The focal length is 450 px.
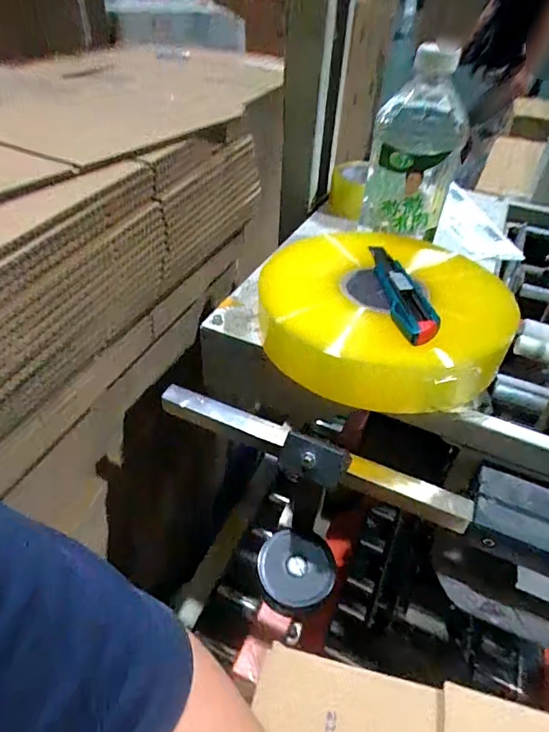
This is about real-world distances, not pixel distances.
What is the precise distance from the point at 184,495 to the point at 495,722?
21.34 inches

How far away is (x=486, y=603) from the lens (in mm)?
378

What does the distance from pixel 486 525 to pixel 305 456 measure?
0.156 metres

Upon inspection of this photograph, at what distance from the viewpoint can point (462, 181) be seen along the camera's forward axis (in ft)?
2.554

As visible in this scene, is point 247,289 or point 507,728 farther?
point 247,289

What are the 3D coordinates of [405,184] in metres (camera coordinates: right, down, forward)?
(0.140, -0.194, 0.484)

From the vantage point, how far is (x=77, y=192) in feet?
1.159

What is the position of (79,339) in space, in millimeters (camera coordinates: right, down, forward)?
(-162, -22, 376)

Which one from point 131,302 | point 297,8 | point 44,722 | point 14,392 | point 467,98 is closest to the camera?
point 44,722

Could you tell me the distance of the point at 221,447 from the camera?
0.757 m

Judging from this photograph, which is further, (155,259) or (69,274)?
(155,259)

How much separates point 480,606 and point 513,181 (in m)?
1.606

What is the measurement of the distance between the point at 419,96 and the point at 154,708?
535 millimetres

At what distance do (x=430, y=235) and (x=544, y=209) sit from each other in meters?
0.337

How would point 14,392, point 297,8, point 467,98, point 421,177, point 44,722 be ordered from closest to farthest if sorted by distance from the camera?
point 44,722
point 14,392
point 421,177
point 297,8
point 467,98

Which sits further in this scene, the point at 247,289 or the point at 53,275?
the point at 247,289

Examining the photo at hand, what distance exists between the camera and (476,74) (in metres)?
2.341

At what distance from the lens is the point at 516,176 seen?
1562 mm

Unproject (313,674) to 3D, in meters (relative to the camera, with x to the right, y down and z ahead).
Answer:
(0.030, 0.239, 0.351)

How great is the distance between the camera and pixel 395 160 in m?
0.468

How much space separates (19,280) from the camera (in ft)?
1.011

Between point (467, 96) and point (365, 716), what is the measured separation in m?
2.827

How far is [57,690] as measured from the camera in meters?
0.194
